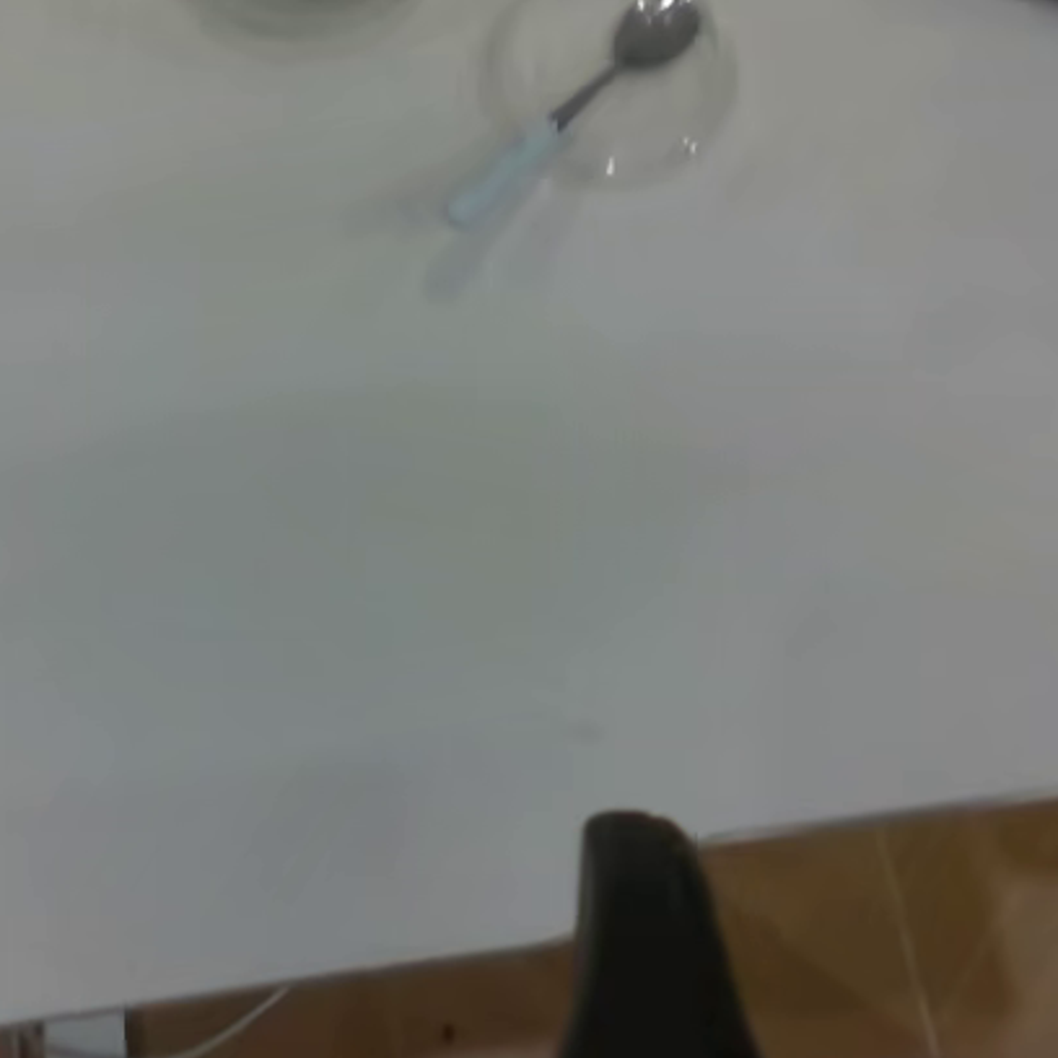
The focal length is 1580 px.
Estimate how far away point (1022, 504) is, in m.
0.515
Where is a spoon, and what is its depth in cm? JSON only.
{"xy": [662, 22], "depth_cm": 57.6}
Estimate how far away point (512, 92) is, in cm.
57.0
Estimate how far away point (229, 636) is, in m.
0.502
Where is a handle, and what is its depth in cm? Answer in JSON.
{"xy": [525, 159], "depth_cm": 55.9}
